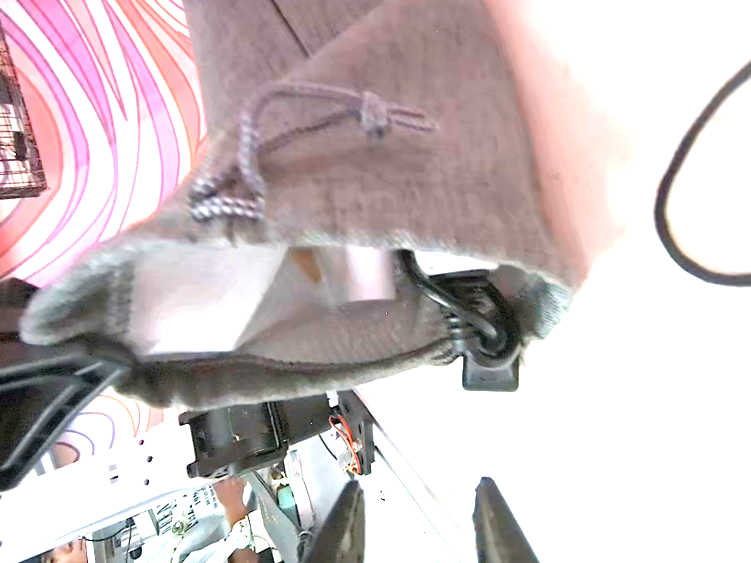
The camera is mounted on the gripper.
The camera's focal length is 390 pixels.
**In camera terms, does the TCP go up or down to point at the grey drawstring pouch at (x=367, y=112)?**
up

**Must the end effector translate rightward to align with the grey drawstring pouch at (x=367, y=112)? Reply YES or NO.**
NO

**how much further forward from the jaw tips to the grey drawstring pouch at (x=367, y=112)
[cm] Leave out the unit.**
5.2

